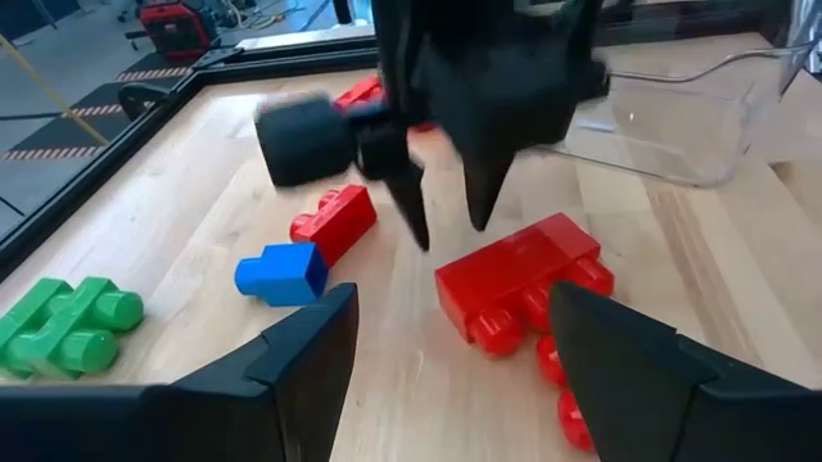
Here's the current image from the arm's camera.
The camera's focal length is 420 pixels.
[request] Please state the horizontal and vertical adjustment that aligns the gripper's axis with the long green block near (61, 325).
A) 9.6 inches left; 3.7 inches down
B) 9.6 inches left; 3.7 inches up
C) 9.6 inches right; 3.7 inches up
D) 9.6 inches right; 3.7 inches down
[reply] A
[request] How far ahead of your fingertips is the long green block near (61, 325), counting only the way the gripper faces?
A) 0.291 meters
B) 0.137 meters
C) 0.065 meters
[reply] B
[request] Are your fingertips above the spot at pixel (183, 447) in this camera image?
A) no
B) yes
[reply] B
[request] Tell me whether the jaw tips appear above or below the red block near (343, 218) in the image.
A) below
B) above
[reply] A
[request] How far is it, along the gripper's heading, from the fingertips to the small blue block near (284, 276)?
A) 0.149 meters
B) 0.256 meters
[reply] A
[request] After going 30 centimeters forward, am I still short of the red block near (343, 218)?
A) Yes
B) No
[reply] B
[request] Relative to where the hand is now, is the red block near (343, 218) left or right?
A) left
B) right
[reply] A
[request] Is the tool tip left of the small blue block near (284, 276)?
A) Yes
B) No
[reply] B
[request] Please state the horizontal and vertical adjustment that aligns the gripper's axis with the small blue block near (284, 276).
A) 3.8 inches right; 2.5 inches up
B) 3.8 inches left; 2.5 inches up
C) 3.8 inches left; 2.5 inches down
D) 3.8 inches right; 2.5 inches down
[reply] C
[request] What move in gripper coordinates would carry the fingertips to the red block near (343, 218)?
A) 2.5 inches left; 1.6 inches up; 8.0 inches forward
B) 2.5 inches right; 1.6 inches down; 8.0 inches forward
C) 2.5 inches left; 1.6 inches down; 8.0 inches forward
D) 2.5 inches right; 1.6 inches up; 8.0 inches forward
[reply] C
